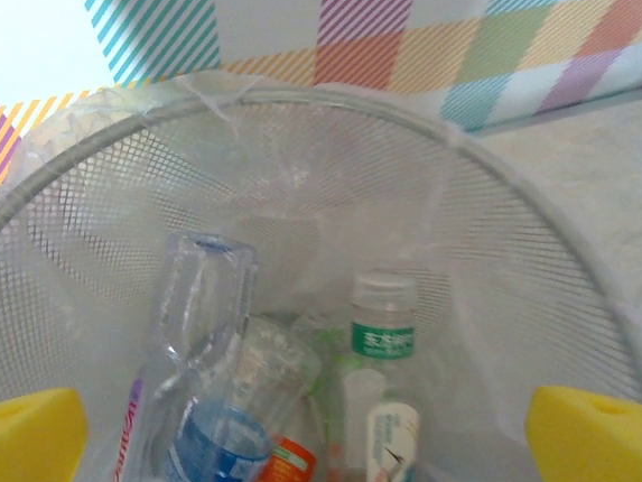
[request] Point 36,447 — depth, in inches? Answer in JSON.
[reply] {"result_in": 3.0}
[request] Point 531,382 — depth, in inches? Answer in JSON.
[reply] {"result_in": 7.5}
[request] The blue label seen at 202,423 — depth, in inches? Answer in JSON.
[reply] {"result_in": 10.8}
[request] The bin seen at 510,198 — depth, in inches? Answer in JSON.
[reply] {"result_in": 7.8}
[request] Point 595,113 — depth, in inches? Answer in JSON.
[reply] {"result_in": 24.9}
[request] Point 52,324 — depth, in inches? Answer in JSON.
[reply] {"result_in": 7.4}
